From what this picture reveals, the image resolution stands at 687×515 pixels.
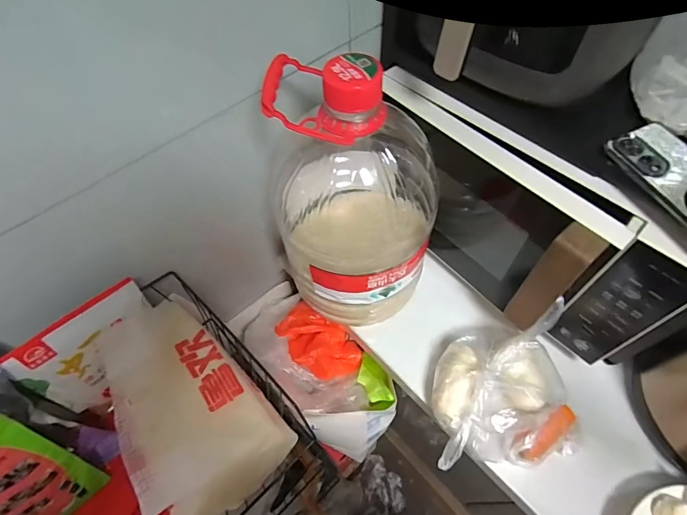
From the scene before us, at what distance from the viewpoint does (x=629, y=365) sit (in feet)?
2.028

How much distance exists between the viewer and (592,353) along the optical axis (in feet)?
1.920

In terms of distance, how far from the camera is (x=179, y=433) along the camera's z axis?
48.5 centimetres

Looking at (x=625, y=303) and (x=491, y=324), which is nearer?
(x=625, y=303)

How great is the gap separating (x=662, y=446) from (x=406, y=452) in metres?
0.812

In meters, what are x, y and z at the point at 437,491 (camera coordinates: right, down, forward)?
(0.283, 0.710, 1.186)

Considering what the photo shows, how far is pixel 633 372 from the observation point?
0.612 metres

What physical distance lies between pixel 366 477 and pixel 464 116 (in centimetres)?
112.0

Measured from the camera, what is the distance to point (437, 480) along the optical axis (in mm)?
1208

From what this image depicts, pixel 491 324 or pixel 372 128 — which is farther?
pixel 491 324

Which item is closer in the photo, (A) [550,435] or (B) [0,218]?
(B) [0,218]

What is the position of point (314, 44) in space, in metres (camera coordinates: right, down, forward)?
(-0.047, -0.344, 0.631)

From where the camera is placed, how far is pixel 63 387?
0.522 m

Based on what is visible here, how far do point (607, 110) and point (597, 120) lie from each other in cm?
1.6

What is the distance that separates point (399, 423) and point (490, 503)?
1.105ft

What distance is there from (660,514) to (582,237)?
0.386 metres

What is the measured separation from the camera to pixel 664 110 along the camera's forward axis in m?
0.487

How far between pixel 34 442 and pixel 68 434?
6.1 centimetres

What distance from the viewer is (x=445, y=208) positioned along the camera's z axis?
0.702 m

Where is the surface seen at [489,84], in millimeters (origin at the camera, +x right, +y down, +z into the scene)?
(199, -236, 534)

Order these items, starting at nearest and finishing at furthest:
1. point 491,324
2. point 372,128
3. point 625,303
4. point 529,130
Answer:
1. point 372,128
2. point 625,303
3. point 529,130
4. point 491,324

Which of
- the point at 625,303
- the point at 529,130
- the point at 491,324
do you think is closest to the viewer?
the point at 625,303

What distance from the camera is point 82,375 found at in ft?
1.733
